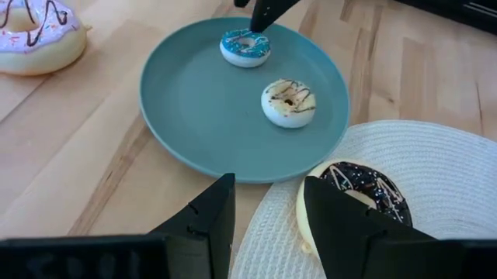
So if I just push forward from here, do I pass within 23 millimetres of the teal plate near (207,122)? Reply YES or NO.
NO

Along the gripper's pointing direction, would the teal plate near (207,122) lie beyond a 70 millimetres advance? Reply YES or NO.
YES

